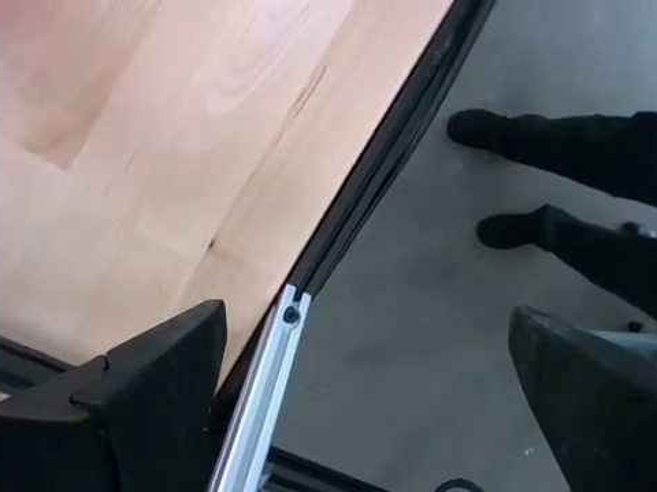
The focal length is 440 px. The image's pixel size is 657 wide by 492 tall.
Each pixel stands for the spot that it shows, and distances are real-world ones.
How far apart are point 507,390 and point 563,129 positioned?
2.852ft

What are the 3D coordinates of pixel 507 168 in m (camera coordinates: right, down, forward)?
(0.500, -0.216, 1.230)

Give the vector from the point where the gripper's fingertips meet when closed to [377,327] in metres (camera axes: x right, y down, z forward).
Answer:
(0.126, 0.209, 1.137)

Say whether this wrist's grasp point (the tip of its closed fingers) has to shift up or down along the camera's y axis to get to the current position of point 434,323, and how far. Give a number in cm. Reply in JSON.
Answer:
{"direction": "down", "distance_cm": 20.6}

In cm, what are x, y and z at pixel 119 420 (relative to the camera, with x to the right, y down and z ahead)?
(-2.9, 2.4, 6.1)

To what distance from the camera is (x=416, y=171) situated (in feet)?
3.854

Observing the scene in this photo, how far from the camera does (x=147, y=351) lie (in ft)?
0.247

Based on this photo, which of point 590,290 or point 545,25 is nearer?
point 545,25

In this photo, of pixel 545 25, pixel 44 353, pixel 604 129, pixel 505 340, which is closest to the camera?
pixel 44 353

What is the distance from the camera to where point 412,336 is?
1280mm

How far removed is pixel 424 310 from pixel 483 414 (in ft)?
1.435

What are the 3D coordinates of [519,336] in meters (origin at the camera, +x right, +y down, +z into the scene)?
(0.045, 0.022, 0.104)

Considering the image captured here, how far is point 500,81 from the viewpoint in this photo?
1174 mm

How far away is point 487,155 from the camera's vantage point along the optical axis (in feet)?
3.969

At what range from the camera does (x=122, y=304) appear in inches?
10.74

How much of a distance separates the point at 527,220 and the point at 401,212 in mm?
339

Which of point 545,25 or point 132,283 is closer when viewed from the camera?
point 132,283

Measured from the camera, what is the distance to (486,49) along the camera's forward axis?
1.149 meters

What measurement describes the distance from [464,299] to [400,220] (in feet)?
1.053

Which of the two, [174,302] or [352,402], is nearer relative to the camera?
[174,302]

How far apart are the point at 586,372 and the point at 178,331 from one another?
77 mm

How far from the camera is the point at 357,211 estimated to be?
11.51 inches

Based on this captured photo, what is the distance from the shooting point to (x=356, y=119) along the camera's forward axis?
0.280 m

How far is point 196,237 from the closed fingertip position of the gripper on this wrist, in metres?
0.191

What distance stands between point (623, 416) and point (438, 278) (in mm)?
1216

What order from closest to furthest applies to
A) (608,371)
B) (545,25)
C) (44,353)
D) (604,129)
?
(608,371) < (44,353) < (604,129) < (545,25)

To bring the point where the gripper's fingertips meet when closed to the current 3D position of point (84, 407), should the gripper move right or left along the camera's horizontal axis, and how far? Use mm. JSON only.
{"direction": "left", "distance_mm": 43}
